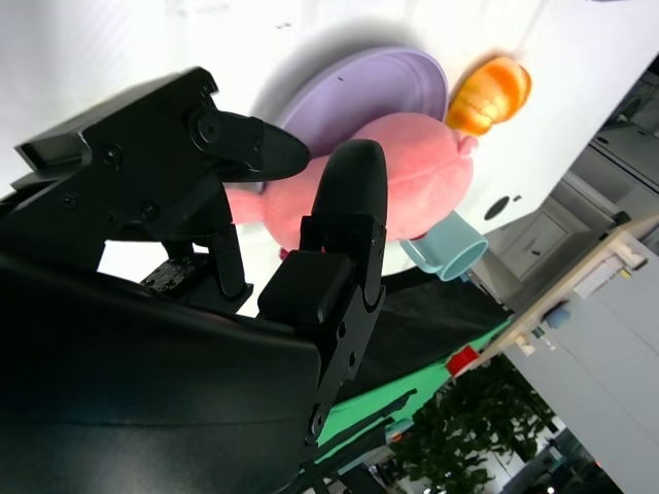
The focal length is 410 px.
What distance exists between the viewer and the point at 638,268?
2001 mm

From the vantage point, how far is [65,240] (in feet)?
0.219

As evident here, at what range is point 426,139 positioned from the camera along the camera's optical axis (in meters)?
0.312

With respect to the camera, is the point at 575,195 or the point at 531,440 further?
the point at 531,440

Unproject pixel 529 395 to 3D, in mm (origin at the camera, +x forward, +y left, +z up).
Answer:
(4576, -2243, -1658)

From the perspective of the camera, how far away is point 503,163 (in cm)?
61.3

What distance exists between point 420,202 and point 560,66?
0.334 metres

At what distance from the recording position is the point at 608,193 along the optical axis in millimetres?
2125

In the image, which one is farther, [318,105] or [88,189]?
[318,105]

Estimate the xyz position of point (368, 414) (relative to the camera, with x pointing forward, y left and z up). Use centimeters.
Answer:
(104.8, -9.2, -42.5)

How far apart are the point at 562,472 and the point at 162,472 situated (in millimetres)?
6267

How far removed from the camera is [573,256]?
1.960 m

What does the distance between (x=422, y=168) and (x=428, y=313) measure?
32.88 inches

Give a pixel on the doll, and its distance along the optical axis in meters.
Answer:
(402, 189), 0.310 meters

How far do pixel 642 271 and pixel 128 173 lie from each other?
248.3 centimetres

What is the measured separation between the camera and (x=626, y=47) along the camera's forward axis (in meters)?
0.560

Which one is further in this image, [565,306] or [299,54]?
[565,306]

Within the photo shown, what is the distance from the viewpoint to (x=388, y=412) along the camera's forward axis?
3.865 ft

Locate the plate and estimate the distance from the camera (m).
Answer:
[360,86], 0.332 m
